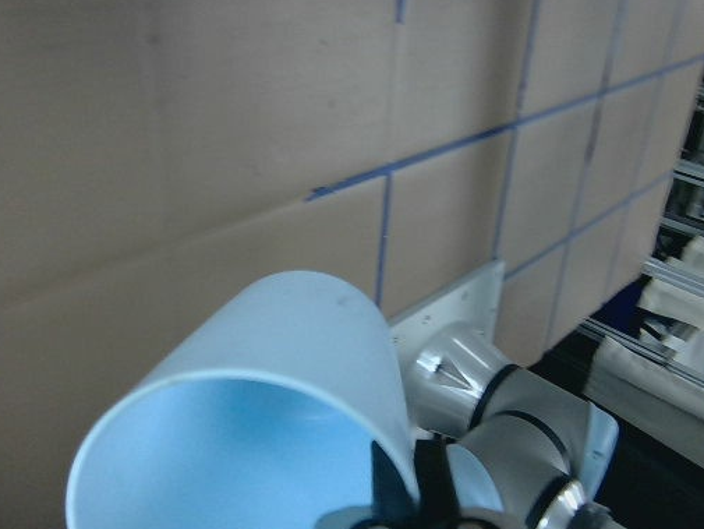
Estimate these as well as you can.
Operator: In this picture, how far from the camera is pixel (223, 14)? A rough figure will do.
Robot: around 43 cm
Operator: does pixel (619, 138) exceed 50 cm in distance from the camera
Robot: yep
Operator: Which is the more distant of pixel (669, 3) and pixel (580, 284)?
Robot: pixel (580, 284)
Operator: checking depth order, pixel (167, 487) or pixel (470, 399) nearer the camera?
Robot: pixel (167, 487)
